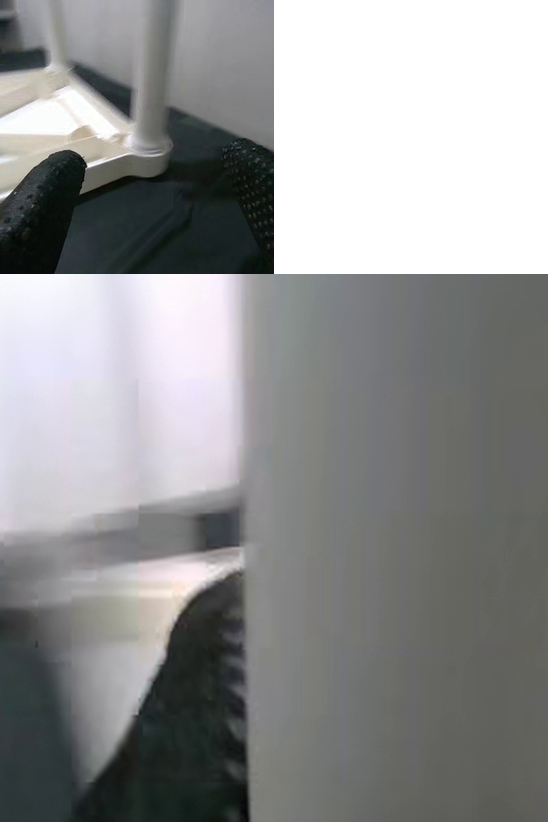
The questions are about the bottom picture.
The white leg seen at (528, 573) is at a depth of 6 cm.
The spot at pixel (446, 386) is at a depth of 5 cm.
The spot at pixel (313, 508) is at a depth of 6 cm.
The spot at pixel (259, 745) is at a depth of 6 cm.
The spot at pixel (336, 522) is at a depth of 6 cm.
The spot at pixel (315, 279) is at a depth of 6 cm.
